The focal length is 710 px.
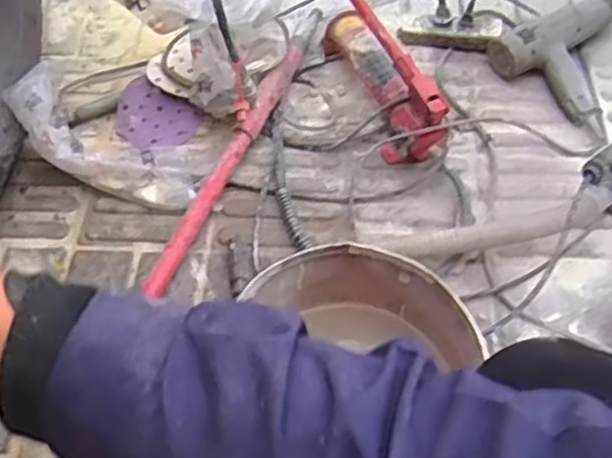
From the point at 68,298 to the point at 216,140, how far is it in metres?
0.807

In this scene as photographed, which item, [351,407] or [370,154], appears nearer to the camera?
[351,407]

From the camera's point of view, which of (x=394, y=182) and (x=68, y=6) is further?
(x=68, y=6)

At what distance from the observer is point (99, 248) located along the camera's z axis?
106.1 centimetres

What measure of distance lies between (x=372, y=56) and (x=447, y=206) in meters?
0.279

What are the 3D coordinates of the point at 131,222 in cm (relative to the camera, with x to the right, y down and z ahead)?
(-26.3, -1.2, 107.9)

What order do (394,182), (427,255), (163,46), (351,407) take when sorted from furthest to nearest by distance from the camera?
(163,46)
(394,182)
(427,255)
(351,407)

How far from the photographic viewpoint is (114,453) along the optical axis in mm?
362

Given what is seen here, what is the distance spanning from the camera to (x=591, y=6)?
1186 millimetres

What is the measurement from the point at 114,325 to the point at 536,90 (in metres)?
0.977

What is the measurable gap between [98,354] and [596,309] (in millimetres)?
797

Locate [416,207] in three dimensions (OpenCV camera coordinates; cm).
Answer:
(16.5, -3.4, 107.2)

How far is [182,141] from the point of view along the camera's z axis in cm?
115.0

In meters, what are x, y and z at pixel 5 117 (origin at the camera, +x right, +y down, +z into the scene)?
(-0.450, -0.168, 1.048)

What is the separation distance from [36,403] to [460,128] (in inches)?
35.50

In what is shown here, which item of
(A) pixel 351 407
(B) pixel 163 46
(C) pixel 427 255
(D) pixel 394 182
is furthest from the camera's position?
(B) pixel 163 46

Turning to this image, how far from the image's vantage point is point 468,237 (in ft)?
3.194

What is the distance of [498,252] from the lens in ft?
3.358

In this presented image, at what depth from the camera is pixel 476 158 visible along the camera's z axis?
3.663ft

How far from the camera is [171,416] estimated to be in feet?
1.138

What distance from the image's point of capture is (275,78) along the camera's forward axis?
114.9 cm

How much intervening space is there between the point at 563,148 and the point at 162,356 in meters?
0.914
